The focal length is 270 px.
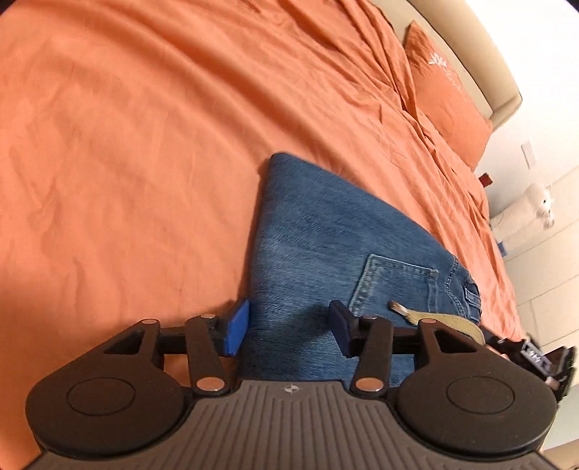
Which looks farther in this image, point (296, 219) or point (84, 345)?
point (296, 219)

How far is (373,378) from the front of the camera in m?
0.062

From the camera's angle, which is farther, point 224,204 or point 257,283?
point 224,204

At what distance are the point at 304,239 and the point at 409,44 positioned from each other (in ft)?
3.412

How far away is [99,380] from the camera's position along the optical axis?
0.051 metres

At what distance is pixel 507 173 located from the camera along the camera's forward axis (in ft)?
4.774

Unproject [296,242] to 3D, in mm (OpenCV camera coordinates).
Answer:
(6, 1, 174)

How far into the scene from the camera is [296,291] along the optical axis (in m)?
0.154

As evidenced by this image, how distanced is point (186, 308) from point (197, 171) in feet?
0.300

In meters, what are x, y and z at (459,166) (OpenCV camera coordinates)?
(0.644, -0.283, 0.833)

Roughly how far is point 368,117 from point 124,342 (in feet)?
1.639

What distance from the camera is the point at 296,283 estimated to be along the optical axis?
0.514 feet

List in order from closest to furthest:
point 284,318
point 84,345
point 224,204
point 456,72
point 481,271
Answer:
point 84,345 < point 284,318 < point 224,204 < point 481,271 < point 456,72

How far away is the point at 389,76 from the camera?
619mm

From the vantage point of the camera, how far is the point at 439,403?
0.156ft

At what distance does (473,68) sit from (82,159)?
1452 mm

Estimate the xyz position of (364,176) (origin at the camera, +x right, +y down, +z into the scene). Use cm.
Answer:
(9.1, -7.7, 30.3)

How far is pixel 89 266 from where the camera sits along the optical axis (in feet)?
0.348

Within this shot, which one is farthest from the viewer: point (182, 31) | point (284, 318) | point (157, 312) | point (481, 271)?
point (481, 271)

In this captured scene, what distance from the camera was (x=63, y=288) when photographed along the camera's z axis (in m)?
0.092

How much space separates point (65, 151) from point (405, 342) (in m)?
0.203

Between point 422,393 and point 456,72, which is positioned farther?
point 456,72

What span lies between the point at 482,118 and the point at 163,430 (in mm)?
1468
